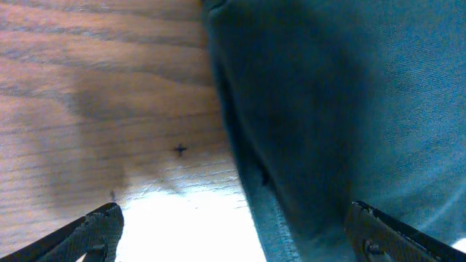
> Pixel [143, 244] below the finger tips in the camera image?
yes
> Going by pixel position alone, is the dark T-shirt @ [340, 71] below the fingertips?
no
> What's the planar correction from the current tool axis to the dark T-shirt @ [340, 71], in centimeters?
right by 5.4, up by 4.7
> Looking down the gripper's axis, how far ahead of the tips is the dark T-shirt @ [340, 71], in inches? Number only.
1.9
